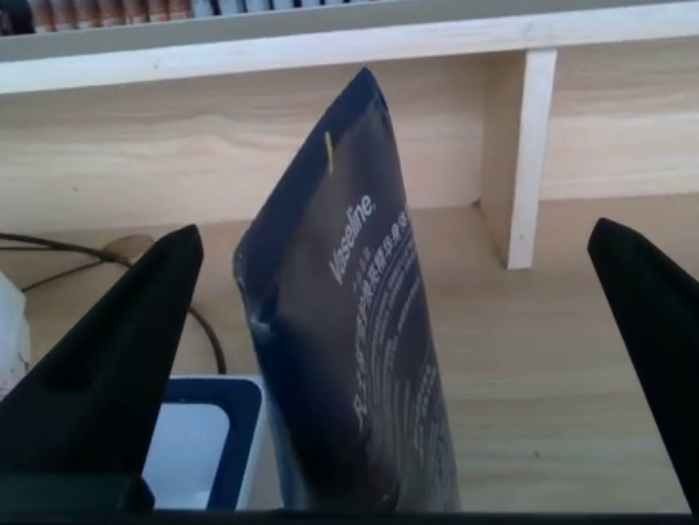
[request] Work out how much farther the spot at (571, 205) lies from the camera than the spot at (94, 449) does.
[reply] Depth difference is 382mm.
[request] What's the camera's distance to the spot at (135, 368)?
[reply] The depth is 85mm.
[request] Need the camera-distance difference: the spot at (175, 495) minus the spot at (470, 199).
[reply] Looks like -275mm.
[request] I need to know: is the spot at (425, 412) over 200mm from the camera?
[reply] No.
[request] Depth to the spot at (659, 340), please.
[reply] 92mm, roughly.
